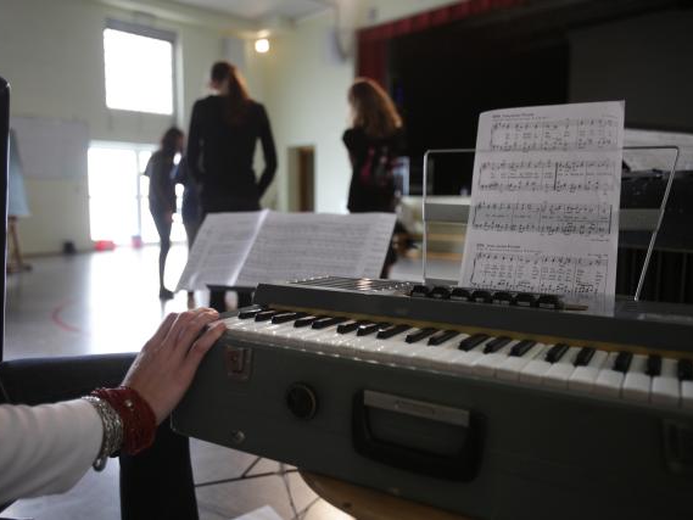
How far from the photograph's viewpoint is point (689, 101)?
7845 mm

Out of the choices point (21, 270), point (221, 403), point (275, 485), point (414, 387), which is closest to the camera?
point (414, 387)

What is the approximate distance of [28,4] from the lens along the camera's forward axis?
8.36 m

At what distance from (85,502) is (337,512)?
2.46 ft

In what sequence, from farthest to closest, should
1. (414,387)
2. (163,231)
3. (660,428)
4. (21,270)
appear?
(21,270)
(163,231)
(414,387)
(660,428)

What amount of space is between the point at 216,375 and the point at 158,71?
33.9ft

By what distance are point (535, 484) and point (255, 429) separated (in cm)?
34

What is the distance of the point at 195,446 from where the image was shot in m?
2.04

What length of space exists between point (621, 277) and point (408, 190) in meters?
7.85

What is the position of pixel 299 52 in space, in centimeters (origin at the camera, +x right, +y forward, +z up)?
(-88, 1044, 383)

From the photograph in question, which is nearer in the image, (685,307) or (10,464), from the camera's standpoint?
(10,464)

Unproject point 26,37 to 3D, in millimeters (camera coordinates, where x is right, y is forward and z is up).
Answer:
(-4782, 8340, 3327)

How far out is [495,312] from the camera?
69 centimetres

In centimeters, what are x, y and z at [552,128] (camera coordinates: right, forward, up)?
(31, 85, 20)

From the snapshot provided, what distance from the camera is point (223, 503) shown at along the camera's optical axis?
163 centimetres

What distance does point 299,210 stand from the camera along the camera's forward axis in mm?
11490

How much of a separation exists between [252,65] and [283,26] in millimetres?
1104

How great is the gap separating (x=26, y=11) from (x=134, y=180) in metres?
2.97

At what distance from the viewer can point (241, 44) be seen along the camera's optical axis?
422 inches

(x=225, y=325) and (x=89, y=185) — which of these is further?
(x=89, y=185)

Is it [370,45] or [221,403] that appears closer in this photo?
[221,403]

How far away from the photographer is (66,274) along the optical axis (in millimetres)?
6512

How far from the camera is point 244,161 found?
8.52 ft
